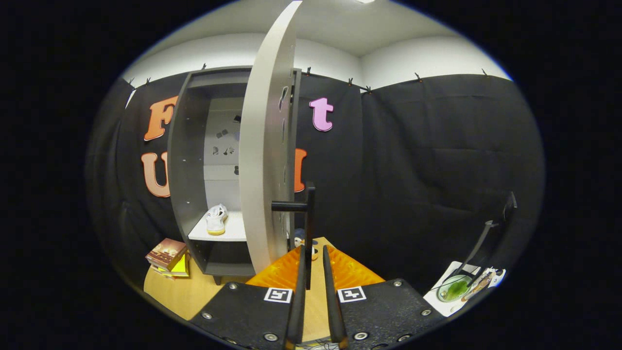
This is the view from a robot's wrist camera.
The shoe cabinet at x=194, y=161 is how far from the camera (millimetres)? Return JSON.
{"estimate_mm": 447}
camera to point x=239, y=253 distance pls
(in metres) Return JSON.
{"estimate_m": 0.528}
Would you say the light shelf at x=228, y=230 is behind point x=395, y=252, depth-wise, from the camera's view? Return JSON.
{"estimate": false}
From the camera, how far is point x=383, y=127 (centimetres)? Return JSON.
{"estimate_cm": 93.0}
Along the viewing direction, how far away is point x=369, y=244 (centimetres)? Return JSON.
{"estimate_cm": 103.1}
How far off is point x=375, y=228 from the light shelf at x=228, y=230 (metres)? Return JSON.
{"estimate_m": 0.912}
